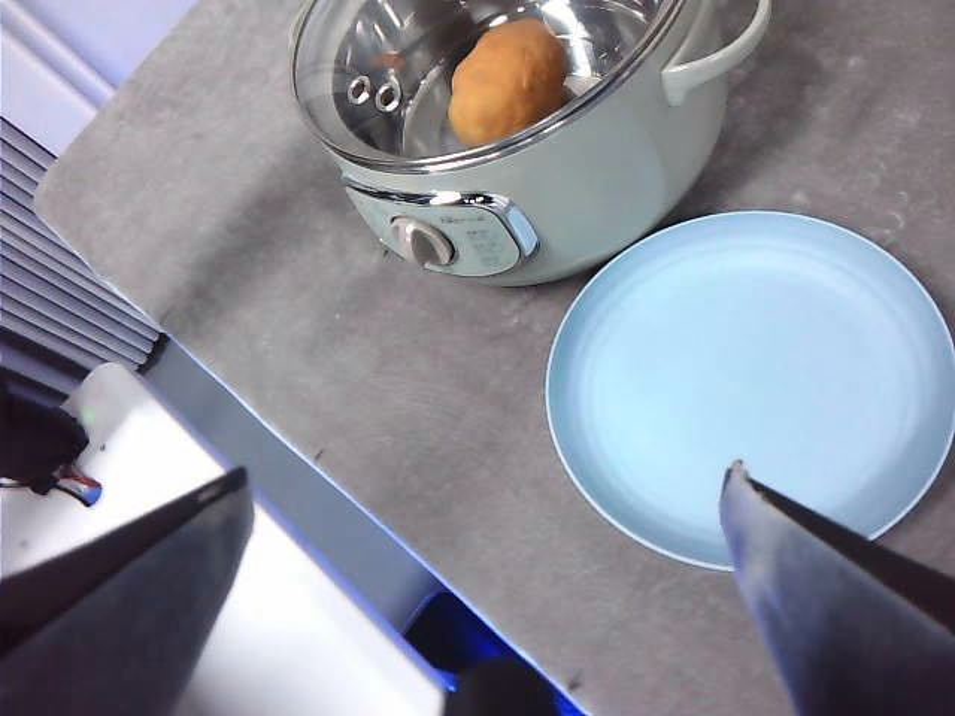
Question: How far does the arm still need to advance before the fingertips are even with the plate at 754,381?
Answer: 8.7 inches

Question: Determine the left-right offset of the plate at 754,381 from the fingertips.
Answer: right by 5.7 inches

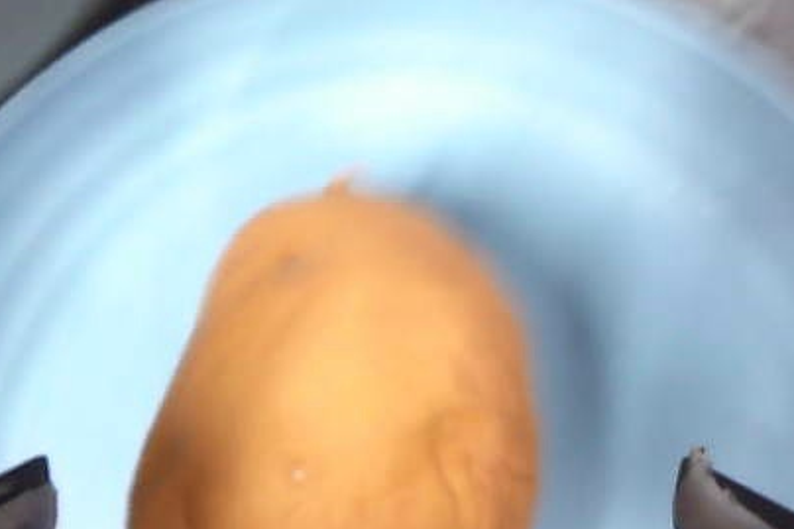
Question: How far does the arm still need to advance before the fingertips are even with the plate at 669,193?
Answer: 2.0 inches

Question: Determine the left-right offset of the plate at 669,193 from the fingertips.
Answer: right by 2.2 inches

